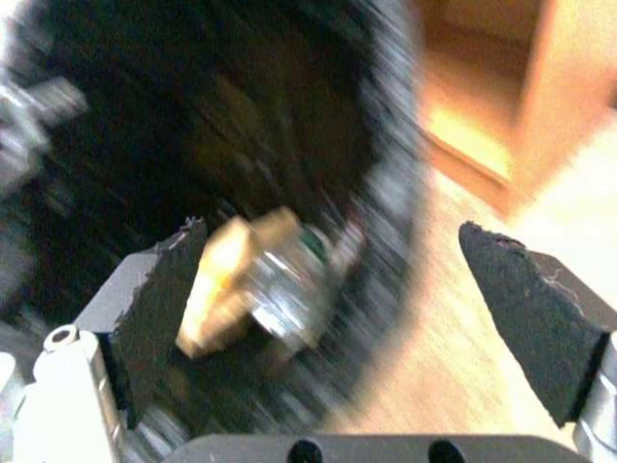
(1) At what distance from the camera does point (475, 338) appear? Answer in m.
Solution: It's 0.443 m away.
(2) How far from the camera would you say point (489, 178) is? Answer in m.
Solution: Its depth is about 0.527 m.
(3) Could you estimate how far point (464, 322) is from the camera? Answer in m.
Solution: It's about 0.459 m away.
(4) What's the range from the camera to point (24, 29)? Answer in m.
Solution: Its depth is about 0.193 m.
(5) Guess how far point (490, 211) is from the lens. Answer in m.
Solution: Around 0.553 m.
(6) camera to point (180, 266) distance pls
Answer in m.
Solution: Close to 0.101 m.
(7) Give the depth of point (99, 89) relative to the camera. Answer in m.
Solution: It's about 0.227 m away.
